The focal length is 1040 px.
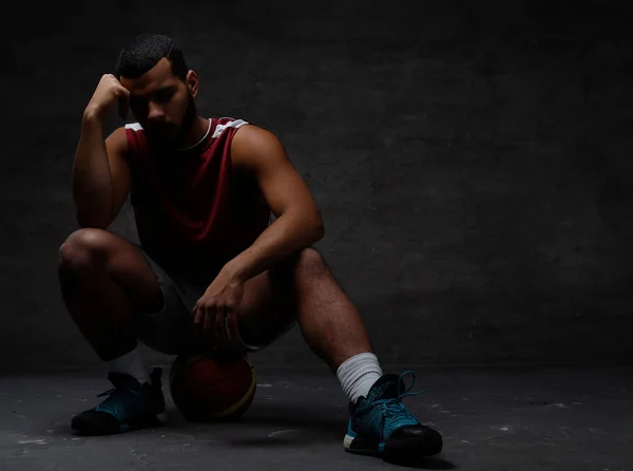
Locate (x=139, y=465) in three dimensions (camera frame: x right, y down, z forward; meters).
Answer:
(-0.41, 0.53, 2.39)

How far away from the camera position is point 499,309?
4594 millimetres

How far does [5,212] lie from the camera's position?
4512 millimetres

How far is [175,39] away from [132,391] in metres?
2.10

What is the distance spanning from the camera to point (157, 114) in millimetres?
2748

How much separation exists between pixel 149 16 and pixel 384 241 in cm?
142

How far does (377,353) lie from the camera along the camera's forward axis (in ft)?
14.9

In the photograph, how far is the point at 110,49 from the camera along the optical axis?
4.52m

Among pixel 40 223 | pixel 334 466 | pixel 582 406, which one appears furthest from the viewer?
pixel 40 223

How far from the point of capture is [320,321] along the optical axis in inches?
102

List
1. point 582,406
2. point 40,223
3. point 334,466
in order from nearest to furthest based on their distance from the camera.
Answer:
point 334,466 → point 582,406 → point 40,223

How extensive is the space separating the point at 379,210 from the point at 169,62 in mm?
1917

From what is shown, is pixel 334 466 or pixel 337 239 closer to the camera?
pixel 334 466

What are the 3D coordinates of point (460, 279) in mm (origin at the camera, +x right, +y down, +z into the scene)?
(634, 193, 4578)

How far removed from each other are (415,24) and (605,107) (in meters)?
0.92

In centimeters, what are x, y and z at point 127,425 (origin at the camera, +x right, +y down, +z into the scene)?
(-52, 52, 283)

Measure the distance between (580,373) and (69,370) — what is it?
2.13m

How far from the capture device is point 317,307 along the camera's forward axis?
261 cm

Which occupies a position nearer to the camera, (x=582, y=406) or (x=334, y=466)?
(x=334, y=466)

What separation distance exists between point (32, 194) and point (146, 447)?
7.18ft

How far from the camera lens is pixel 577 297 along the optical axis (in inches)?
182

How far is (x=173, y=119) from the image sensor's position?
2.78m

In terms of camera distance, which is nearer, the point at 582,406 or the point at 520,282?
the point at 582,406
